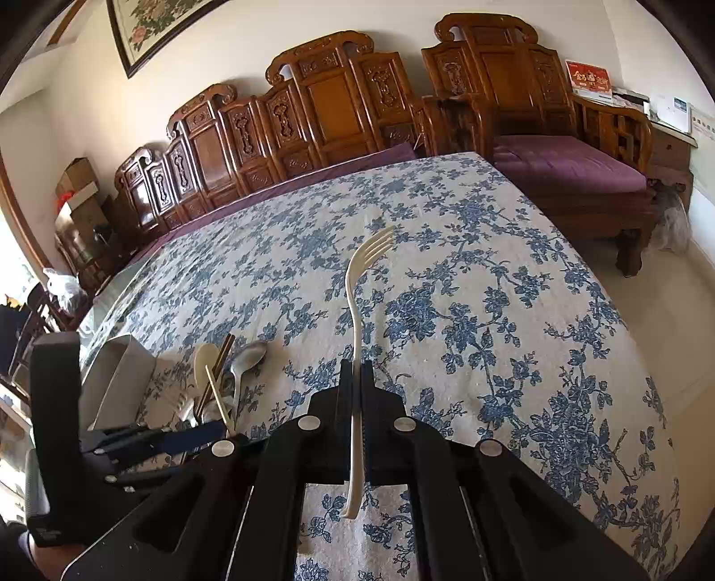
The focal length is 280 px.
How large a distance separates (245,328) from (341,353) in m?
0.133

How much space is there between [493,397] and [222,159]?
1.538 meters

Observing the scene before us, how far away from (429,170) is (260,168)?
1.027 m

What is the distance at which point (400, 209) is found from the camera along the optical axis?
396 mm

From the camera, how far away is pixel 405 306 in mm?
255

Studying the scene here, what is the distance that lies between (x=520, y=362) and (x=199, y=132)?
1658 mm

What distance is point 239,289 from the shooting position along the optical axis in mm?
370

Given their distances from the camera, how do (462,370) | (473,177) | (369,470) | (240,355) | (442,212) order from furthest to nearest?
(473,177) → (442,212) → (240,355) → (462,370) → (369,470)

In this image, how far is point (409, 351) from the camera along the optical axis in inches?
8.58

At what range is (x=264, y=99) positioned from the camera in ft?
3.324

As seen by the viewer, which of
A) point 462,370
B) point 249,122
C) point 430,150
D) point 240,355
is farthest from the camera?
point 249,122

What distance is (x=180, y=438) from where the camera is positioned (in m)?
0.155

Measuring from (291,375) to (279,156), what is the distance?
123.7 centimetres

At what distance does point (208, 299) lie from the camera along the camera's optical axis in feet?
1.253

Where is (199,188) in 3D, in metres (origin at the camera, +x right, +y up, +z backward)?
(-0.894, 0.644, -1.290)

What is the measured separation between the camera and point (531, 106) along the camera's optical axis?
81.1 cm

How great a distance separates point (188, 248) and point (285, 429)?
70.3 cm

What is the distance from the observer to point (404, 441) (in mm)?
73

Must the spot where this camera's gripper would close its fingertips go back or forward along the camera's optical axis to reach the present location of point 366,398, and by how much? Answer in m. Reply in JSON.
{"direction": "back", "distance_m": 0.035}

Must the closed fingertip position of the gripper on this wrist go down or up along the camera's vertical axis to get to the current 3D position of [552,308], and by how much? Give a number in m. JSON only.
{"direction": "up", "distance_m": 0.031}

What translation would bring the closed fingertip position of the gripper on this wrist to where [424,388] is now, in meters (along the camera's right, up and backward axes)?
(0.049, -0.027, -0.062)

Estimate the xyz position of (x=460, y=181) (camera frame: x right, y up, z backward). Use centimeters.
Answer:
(18.1, 20.7, -41.9)

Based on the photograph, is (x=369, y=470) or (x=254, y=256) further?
(x=254, y=256)

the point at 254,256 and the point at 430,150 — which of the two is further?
the point at 430,150

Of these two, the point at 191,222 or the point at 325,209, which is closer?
the point at 325,209

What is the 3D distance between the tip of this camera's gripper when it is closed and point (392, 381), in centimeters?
8.2

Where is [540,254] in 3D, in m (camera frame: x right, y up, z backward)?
(0.199, 0.052, -0.247)
